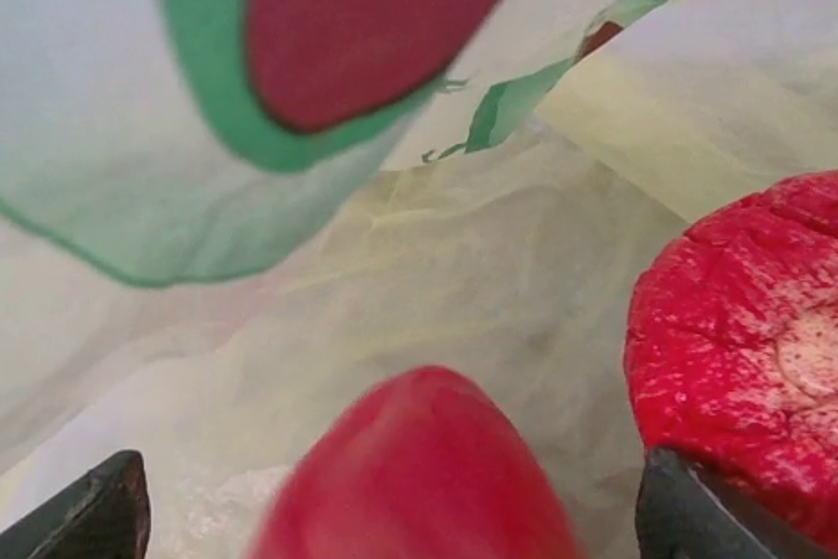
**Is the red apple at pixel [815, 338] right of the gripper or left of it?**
Right

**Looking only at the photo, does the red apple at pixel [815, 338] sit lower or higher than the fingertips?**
Higher

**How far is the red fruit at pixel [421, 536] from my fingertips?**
About 0.017 m

